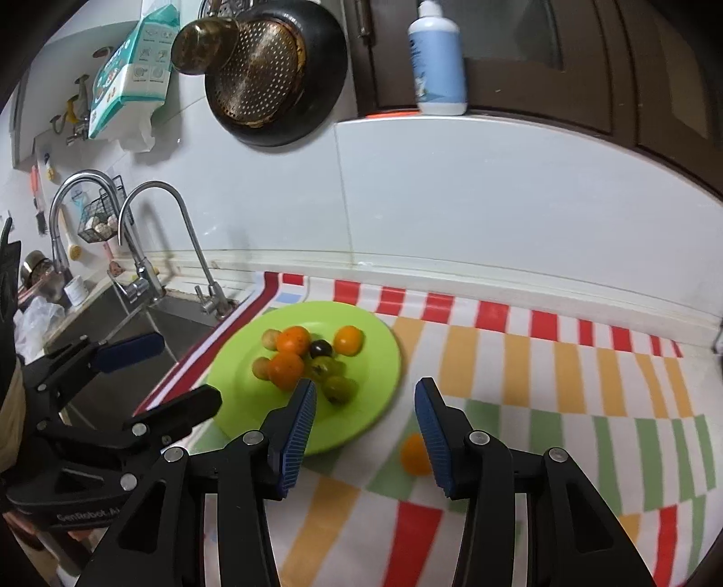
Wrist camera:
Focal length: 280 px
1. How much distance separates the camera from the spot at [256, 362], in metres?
0.28 m
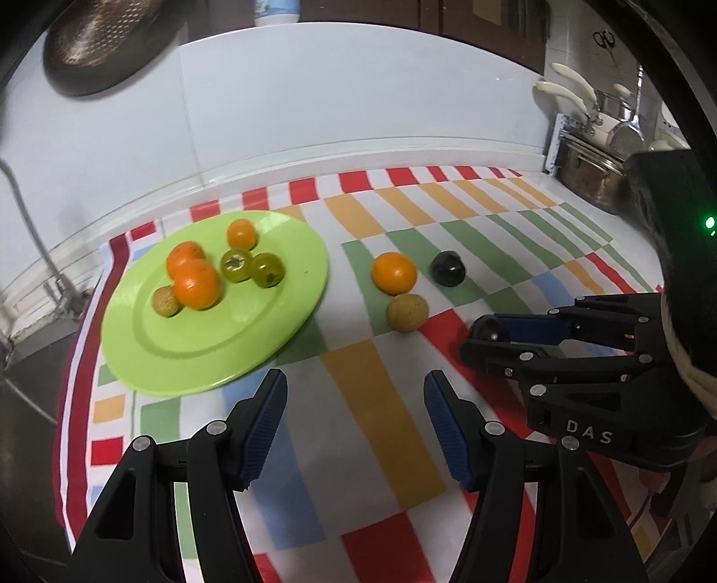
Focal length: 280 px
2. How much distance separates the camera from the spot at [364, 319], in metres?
0.20 m
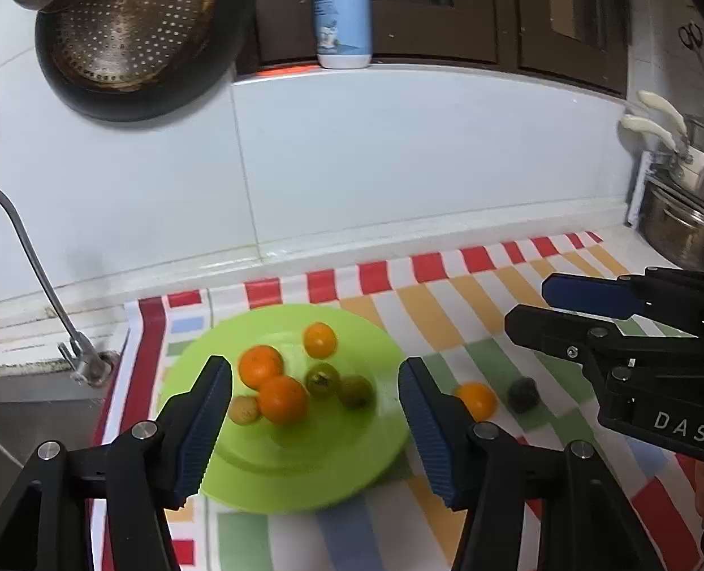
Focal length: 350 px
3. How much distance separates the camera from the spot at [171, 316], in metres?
0.37 m
